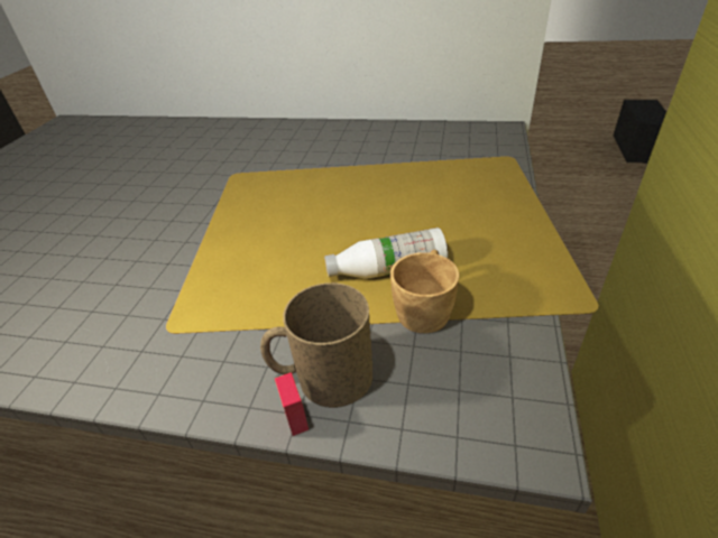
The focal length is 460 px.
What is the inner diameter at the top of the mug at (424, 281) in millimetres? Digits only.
74
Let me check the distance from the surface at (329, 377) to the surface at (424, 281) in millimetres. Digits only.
202
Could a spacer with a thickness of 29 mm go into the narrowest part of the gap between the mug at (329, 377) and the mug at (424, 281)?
Yes
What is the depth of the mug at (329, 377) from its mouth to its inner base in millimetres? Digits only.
102
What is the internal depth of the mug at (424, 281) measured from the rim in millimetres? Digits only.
66
